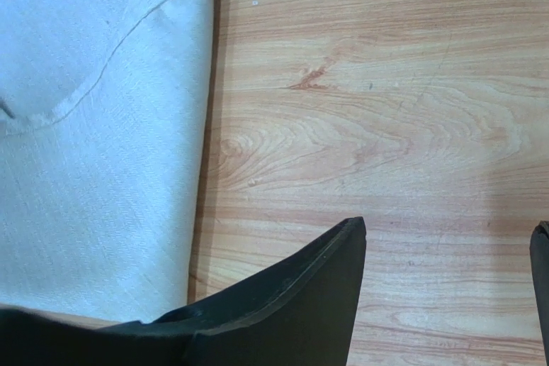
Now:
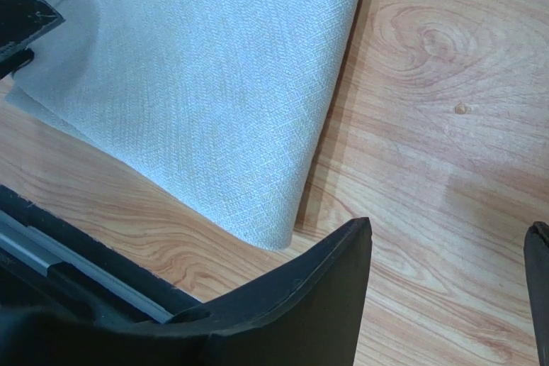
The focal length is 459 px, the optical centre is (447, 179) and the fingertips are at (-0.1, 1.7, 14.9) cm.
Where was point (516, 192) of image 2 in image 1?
[298, 225]
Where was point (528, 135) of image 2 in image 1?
[294, 187]
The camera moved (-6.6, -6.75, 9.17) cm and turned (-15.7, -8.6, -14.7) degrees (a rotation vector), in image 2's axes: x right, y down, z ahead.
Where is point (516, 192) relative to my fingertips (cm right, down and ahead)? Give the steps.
In image 1: (298, 225)
Lens distortion: small
Corrected for the turn = (298, 225) rotated by (15.7, 8.6, 14.7) degrees = (378, 70)
Disparity in x = 378 - 516 = -138 px
Pixels from centre = 378 - 447 = -69 px
Depth = (focal length * move right - pixels from centre * move ahead) / disparity = (459 * (-6.6) - (-69) * 9.17) / (-138) = (-3029.4 - (-632.73)) / (-138) = -2396.67 / (-138) = 17.4 cm
Right of the camera = (x - centre x) * depth / focal length = (516 - 447) * 17.4 / 459 = 2.6 cm
Down from the camera = (y - centre y) * depth / focal length = (192 - 179) * 17.4 / 459 = 0.5 cm
From the fingertips = (right, down, depth) - fingertips = (2.6, 0.5, 17.4) - (-0.1, 1.7, 14.9) = (2.7, -1.2, 2.5) cm
Between the fingers? no
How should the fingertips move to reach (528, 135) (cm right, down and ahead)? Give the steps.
In image 1: (294, 187)
Lens distortion: small
Corrected for the turn = (294, 187) rotated by (15.7, 8.6, 14.7) degrees = (381, 31)
Disparity in x = 381 - 528 = -147 px
Pixels from centre = 381 - 447 = -66 px
Depth = (focal length * move right - pixels from centre * move ahead) / disparity = (459 * (-6.6) - (-66) * 9.17) / (-147) = (-3029.4 - (-605.22)) / (-147) = -2424.18 / (-147) = 16.5 cm
Right of the camera = (x - centre x) * depth / focal length = (528 - 447) * 16.5 / 459 = 2.9 cm
Down from the camera = (y - centre y) * depth / focal length = (135 - 179) * 16.5 / 459 = -1.6 cm
From the fingertips = (right, down, depth) - fingertips = (2.9, -1.6, 16.5) - (-0.1, 1.7, 14.9) = (3.0, -3.3, 1.6) cm
Between the fingers? no
